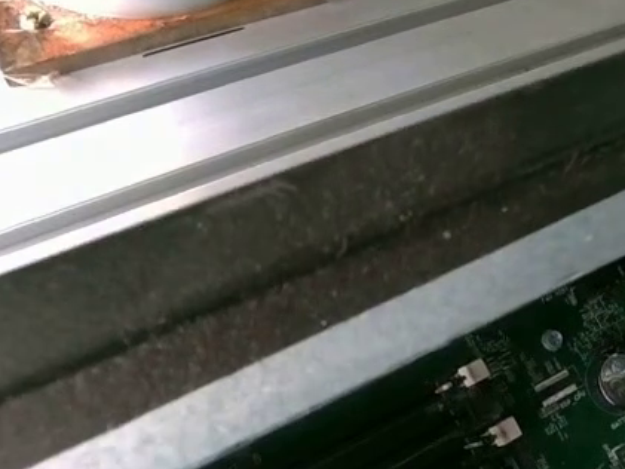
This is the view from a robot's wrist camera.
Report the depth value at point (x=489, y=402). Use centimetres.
18.6 centimetres or so.
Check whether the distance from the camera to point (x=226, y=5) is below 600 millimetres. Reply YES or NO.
YES
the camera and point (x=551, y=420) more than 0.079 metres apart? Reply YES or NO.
YES
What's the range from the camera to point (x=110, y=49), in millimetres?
Somewhere near 251 millimetres.
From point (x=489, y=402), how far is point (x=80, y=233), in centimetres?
The distance is about 16.0 centimetres.
